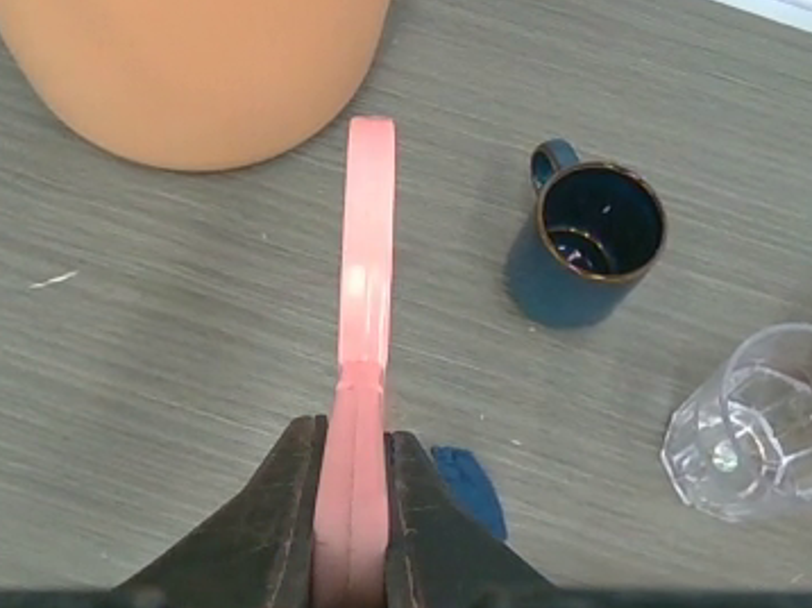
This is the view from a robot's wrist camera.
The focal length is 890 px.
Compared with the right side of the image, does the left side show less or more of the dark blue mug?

Less.

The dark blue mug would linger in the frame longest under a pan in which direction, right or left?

Right.

